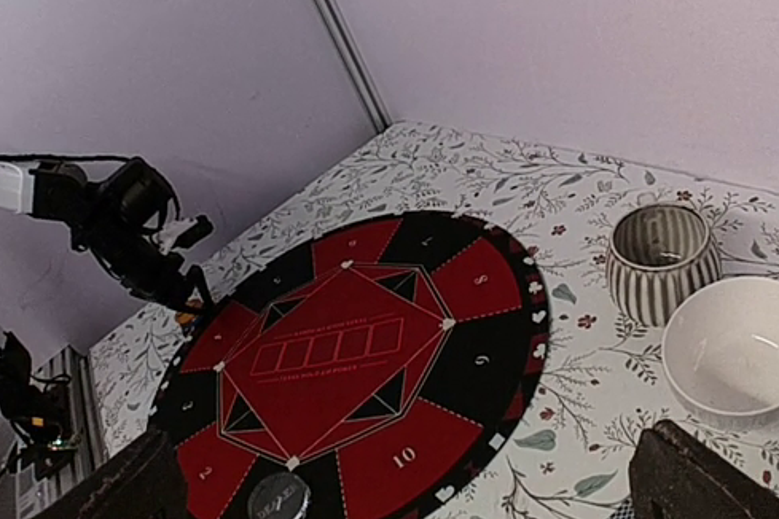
If only the gripper can be moved, which way, left or right, should it go in the camera image to line up with the ribbed grey cup?
=> Right.
With the picture turned half a revolution, where would the gripper lie relative to the ribbed grey cup, right or left?
=> Right.
